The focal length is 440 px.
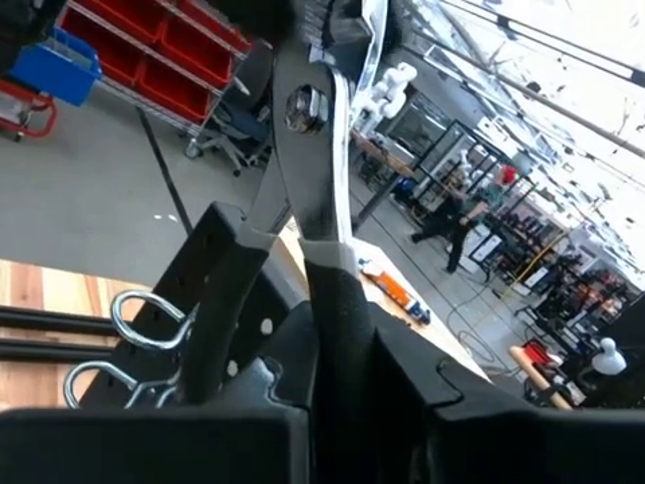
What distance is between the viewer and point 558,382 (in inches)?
78.80

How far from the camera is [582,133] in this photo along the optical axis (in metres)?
4.46

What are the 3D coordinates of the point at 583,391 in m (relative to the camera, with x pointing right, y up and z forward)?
(1.172, -0.675, 2.009)

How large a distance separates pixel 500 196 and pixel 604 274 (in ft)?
4.03

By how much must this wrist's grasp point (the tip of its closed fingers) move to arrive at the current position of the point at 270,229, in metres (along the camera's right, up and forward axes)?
(-0.018, 0.022, 0.004)

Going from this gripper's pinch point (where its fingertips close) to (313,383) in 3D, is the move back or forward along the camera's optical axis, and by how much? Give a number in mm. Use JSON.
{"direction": "back", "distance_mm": 43}

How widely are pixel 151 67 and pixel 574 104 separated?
3966 millimetres

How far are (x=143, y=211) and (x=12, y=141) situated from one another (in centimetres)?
72.5

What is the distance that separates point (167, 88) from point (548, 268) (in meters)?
4.01

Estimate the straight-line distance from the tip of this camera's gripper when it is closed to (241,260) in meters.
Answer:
0.03

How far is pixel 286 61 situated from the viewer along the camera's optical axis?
0.10 metres

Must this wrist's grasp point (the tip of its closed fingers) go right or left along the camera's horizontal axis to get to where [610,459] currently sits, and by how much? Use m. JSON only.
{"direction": "right", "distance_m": 0.020}

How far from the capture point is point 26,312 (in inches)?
21.89

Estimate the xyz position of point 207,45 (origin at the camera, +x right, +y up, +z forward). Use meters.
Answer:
(-0.832, 1.417, 3.070)

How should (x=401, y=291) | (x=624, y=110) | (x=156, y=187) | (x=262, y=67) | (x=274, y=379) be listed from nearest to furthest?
(x=274, y=379) < (x=401, y=291) < (x=156, y=187) < (x=262, y=67) < (x=624, y=110)

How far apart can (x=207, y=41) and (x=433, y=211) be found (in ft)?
10.13

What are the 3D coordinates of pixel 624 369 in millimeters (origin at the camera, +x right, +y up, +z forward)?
(1331, -563, 1986)

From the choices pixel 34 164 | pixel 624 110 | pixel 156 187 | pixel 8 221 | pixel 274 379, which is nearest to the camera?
pixel 274 379

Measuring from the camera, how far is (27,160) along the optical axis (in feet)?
6.84

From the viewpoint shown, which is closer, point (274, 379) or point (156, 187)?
point (274, 379)

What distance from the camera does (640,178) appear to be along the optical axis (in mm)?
4206

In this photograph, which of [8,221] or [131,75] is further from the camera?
[131,75]

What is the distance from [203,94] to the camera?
3.28 meters

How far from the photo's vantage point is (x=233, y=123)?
3.57 meters

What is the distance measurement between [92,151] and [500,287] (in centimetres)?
414.1

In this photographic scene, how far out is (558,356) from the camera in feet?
7.41

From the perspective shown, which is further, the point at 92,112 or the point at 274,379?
the point at 92,112
